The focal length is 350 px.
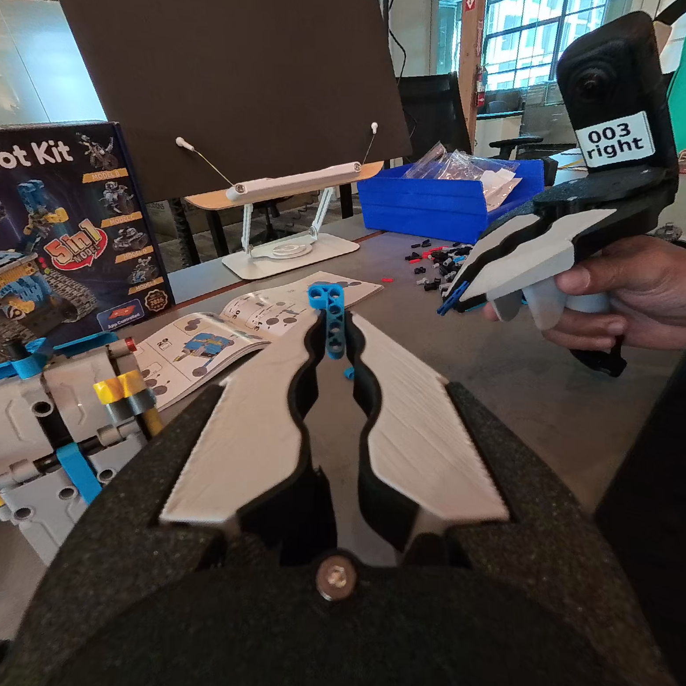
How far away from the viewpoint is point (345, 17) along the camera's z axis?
21.60 inches

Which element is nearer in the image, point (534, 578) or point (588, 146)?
point (534, 578)

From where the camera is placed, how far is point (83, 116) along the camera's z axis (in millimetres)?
3121

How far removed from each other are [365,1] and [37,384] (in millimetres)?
708

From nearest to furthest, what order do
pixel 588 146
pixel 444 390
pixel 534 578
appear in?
pixel 534 578 < pixel 444 390 < pixel 588 146

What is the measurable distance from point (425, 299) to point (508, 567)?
1.340 feet

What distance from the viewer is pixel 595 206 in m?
0.21

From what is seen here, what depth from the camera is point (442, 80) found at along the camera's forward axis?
1683 mm

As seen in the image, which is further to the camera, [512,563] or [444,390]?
[444,390]

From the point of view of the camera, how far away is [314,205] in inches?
162.24

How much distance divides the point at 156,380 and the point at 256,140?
361 millimetres

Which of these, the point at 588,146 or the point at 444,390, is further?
the point at 588,146

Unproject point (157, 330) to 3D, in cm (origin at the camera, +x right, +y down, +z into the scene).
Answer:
(-23.4, -1.6, 44.5)

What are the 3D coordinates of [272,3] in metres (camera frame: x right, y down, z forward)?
(-0.098, -0.472, 0.500)

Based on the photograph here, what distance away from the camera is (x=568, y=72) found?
0.715 feet

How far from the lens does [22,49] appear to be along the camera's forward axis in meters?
2.78

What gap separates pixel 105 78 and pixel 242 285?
287mm

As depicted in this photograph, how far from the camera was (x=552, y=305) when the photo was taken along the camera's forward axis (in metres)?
0.22

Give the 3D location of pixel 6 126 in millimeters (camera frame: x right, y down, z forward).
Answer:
(-305, -196, 323)

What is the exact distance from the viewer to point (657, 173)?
0.685ft

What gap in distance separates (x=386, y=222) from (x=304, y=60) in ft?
0.97

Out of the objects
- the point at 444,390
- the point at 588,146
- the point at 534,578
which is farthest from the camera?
the point at 588,146

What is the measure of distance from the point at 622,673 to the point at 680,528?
0.578 ft
